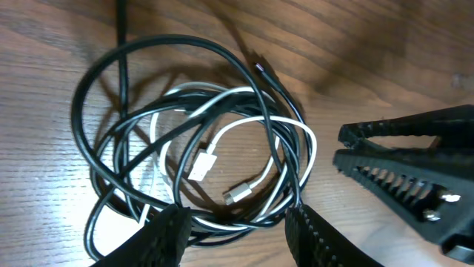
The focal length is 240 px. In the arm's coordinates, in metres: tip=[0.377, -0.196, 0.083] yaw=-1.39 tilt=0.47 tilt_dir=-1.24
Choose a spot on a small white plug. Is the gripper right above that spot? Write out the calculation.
Small white plug: pixel (204, 160)
Going straight down, the gripper lands at: (184, 144)
Gap right in the picture: about 0.017 m
Gap up in the picture: about -0.022 m
Picture right, in the arm's axes = (cos(yaw), sin(yaw)) = (cos(-1.39), sin(-1.39)) = (0.180, -0.984)
Picture up, in the arm's axes = (-sin(yaw), cos(yaw)) = (0.984, 0.180)
Move = gap right * picture right + gap up * picture up = 0.017 * (0.180, -0.984) + (-0.022) * (0.984, 0.180) = (-0.019, -0.021) m
Target = tip + move = (0.377, -0.196) + (-0.019, -0.021) = (0.358, -0.217) m
Distance to move = sqrt((-0.019)^2 + (-0.021)^2) = 0.028 m
Lined up (within 0.02 m)? 0.028 >= 0.02, so no
